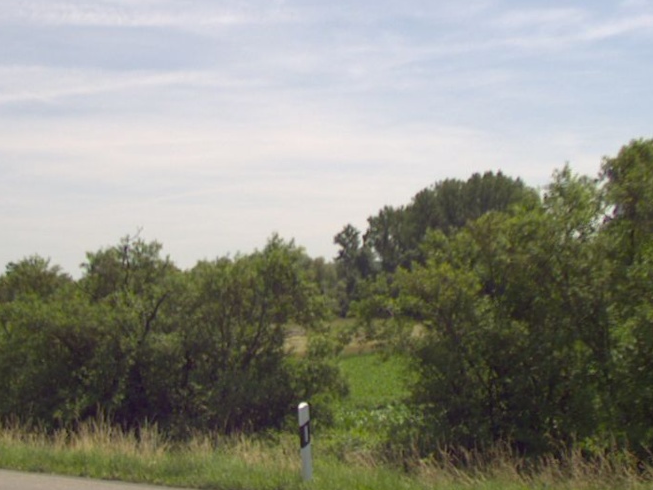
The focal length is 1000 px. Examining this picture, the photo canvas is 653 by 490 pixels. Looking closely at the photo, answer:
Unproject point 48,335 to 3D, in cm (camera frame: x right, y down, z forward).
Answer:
(-655, 203, 2283)

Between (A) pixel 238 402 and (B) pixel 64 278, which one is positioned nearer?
(A) pixel 238 402

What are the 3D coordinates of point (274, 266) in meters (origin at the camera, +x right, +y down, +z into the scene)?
(-1.17, 0.48, 22.04)

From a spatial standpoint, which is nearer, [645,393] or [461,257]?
[645,393]

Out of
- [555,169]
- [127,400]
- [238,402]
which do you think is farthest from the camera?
[127,400]

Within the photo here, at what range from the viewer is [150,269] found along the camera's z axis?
2605 cm

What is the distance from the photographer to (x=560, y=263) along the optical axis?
18.8m

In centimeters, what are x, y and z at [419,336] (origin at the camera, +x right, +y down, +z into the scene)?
(162, 161, 1825)

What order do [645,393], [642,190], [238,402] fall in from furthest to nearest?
[238,402], [642,190], [645,393]

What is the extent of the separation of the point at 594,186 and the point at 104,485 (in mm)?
11506

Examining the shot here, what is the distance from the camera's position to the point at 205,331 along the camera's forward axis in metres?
24.2

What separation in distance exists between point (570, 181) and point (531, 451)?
482 cm

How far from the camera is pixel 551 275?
56.3 feet

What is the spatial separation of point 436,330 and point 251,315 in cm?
452

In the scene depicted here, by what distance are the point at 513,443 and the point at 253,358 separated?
7528 millimetres

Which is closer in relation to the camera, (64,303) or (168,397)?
(168,397)

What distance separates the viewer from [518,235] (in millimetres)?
18422

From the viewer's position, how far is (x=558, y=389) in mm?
16641

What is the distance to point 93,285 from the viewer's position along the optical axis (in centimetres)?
2701

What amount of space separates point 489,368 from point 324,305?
174 inches

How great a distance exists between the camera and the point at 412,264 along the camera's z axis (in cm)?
1723

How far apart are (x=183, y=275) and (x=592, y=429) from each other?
1247 centimetres

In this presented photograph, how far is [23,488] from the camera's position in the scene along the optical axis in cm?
1181
